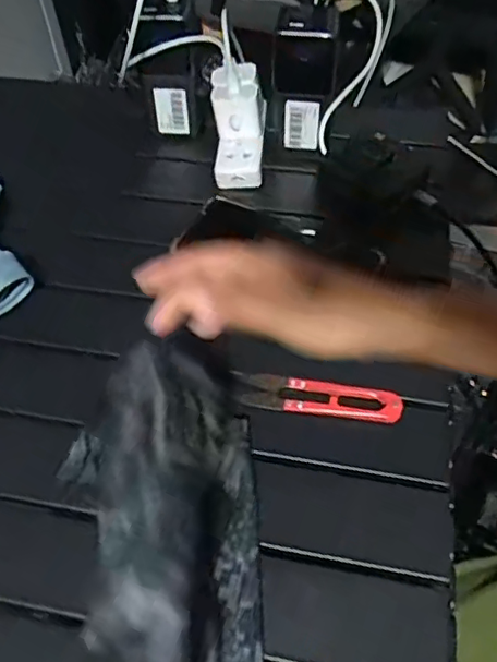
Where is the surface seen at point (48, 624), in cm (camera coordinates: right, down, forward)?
(-11.4, 16.7, 36.5)

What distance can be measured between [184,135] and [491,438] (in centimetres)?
54.9

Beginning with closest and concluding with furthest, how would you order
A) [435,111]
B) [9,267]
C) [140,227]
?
[9,267]
[140,227]
[435,111]

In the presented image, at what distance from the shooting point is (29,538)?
1.291 feet

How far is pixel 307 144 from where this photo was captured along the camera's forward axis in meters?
0.570

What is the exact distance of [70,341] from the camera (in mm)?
479

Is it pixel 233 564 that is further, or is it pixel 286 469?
pixel 286 469

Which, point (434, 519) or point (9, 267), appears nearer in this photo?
point (434, 519)

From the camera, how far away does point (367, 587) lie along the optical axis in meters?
0.372

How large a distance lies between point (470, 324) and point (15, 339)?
13.29 inches

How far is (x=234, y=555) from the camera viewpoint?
0.377 metres

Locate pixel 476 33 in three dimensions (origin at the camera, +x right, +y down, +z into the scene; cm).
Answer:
(48.0, -62.5, 126.1)

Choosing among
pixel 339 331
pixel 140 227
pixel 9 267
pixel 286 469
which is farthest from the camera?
pixel 140 227

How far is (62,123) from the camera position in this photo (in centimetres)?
60.5

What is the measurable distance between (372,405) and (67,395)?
0.726 ft

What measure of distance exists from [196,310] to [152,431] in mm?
71

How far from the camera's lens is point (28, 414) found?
0.452m

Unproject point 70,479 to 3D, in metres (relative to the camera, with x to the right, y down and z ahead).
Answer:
(-0.115, 0.095, 0.407)

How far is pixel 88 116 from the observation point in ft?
1.998

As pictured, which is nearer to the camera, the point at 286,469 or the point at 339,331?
the point at 339,331

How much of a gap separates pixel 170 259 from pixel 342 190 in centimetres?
24.6

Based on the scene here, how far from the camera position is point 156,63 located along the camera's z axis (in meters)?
0.549

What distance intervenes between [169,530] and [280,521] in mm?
112
